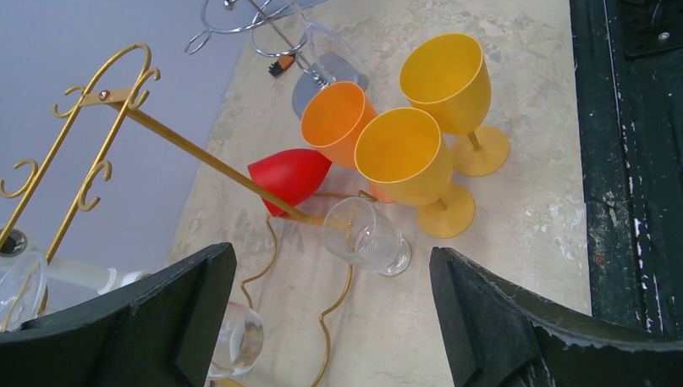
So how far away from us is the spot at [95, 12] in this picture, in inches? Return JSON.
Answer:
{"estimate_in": 25.2}
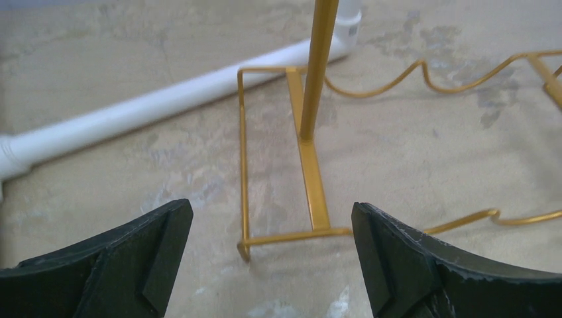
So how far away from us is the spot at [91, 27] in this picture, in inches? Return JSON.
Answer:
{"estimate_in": 14.2}
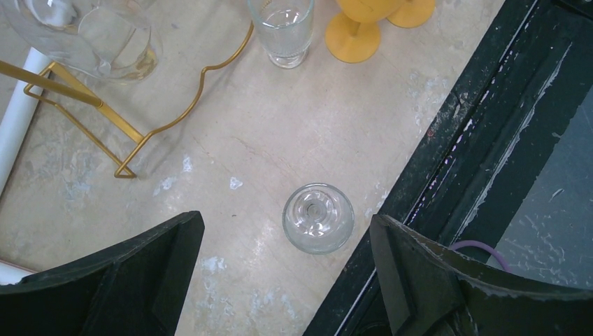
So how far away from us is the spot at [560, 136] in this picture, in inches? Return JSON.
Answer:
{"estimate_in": 15.3}
